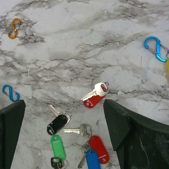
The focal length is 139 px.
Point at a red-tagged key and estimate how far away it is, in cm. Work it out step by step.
Pixel: (95, 99)
Opposite edges: (84, 105), (107, 82)
Size in pixels = √((107 - 84)² + (105 - 82)²) = 33 px
Actual size ≈ 6.0 cm
Depth = focal length × actual size / size in pixels = 139 × 6.0 / 33 = 25.3 cm
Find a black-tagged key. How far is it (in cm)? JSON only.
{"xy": [57, 124], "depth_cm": 26.3}
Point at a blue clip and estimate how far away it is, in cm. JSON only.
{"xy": [156, 48], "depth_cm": 23.4}
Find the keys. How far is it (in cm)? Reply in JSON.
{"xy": [58, 146], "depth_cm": 25.9}
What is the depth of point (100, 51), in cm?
26.3
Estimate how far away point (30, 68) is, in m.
0.31
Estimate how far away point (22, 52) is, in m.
0.32
